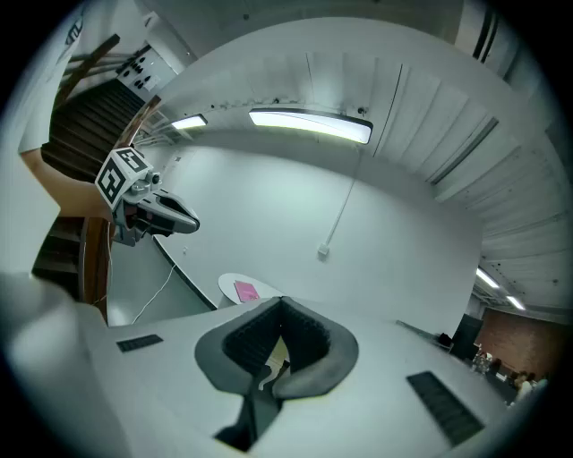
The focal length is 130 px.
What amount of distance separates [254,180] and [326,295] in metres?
1.532

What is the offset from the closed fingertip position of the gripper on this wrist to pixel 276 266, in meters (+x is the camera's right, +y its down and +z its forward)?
(-0.095, 0.329, 1.225)

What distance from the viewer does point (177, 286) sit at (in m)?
1.405

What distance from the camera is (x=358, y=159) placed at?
133.8cm

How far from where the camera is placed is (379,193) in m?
1.205

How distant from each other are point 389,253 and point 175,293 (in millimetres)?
2357

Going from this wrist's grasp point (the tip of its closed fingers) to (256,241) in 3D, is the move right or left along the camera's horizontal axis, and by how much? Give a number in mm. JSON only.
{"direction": "left", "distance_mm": 317}

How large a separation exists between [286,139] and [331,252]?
158.3cm

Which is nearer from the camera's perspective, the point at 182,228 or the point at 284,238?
the point at 182,228

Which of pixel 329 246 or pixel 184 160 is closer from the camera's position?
pixel 329 246

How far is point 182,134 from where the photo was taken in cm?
232.6

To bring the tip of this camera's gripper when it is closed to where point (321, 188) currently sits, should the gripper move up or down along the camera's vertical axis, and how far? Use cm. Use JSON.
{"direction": "up", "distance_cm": 48.0}

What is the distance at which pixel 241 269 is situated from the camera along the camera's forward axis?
1.424 m

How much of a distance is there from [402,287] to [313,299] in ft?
2.787

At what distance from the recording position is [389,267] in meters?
1.042

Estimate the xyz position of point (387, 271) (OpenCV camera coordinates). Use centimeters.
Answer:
(92.5, 39.6, 104.1)

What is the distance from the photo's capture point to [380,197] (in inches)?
46.99

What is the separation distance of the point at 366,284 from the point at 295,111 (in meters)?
1.625

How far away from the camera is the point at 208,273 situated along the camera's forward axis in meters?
1.537

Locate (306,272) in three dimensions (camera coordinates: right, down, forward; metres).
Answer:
(0.193, 0.420, 1.243)

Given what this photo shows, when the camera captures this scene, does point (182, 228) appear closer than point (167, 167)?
Yes

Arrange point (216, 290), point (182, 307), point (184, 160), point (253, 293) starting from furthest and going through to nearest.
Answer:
point (184, 160)
point (216, 290)
point (182, 307)
point (253, 293)

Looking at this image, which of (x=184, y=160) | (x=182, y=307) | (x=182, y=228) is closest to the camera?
(x=182, y=228)

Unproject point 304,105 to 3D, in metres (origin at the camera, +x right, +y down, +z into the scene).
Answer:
(0.189, -1.260, 1.089)

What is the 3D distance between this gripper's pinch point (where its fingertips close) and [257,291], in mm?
1016

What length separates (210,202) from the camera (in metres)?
1.772

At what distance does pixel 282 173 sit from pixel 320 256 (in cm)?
104.3
